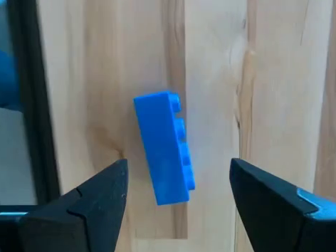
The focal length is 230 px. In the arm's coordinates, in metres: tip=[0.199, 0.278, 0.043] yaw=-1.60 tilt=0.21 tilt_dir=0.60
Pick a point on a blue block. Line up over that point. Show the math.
Blue block: pixel (166, 147)
Where the gripper would land: (184, 155)
Error right in the image ≈ -0.010 m
Error up in the image ≈ 0.005 m
Image right, in the arm's axes = (cos(yaw), sin(yaw)) = (cos(-1.60), sin(-1.60)) = (-0.029, -1.000)
Image up, in the arm's axes = (-sin(yaw), cos(yaw)) = (1.000, -0.029)
Move = error right × image right + error up × image up = -0.010 × (-0.029, -1.000) + 0.005 × (1.000, -0.029) = (0.005, 0.010) m
Goal = tip + move = (0.199, 0.278) + (0.005, 0.010) = (0.204, 0.288) m
Distance to move = √(0.005² + 0.010²) = 0.011 m
Lined up before moving (within 0.02 m)? 0.011 < 0.02, so yes
